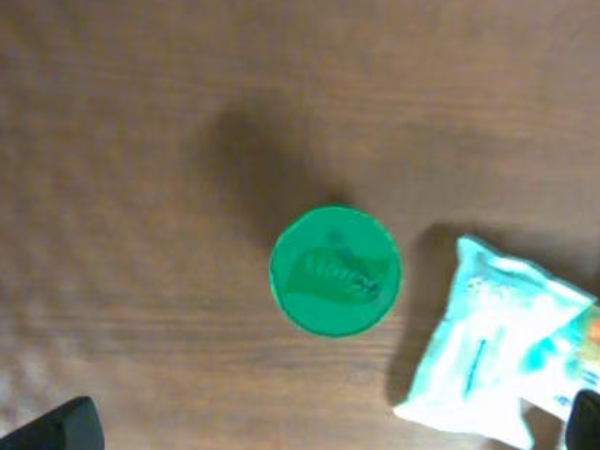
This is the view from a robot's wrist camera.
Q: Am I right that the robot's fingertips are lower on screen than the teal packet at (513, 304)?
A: yes
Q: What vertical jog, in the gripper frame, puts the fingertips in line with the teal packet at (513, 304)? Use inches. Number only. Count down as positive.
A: 2.9
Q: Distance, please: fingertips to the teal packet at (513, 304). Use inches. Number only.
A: 8.1
